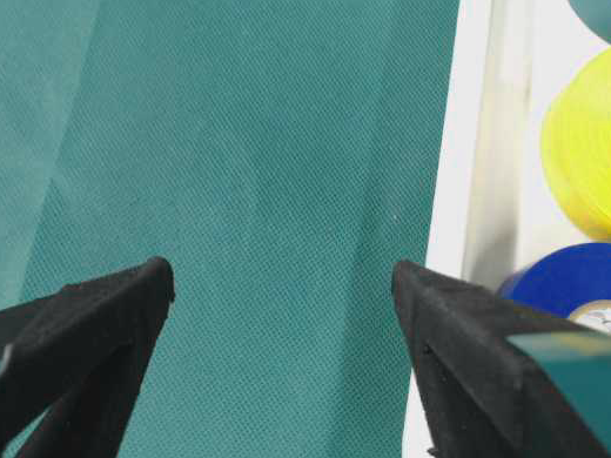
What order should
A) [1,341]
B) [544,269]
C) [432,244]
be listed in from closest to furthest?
[1,341]
[432,244]
[544,269]

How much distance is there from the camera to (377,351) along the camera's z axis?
0.820 feet

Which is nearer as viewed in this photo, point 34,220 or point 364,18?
point 34,220

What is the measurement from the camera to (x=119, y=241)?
25.0cm

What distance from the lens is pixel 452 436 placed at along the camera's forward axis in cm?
12.1

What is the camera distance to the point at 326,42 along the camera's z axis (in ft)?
0.92

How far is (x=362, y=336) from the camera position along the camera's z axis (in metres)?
0.25

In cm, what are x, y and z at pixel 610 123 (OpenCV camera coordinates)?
(10.2, -3.5, 25.6)

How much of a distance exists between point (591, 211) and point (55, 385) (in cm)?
19.8

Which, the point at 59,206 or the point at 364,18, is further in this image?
the point at 364,18

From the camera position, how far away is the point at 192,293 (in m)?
0.25

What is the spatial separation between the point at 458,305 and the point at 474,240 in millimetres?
147

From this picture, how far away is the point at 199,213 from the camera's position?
10.08 inches

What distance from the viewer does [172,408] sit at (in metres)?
0.24

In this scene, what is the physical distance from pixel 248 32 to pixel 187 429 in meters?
0.14

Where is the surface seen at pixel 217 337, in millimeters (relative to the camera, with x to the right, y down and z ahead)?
(-28, 35, 245)

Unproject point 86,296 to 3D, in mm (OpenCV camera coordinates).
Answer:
(-36, 11, 124)

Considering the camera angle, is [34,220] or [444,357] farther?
[34,220]

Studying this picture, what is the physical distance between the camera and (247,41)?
0.28 m

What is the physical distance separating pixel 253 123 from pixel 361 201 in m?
0.05

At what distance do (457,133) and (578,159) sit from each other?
54mm

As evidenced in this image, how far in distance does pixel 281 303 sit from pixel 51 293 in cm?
7.4

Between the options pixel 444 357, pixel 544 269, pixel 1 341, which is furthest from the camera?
pixel 544 269
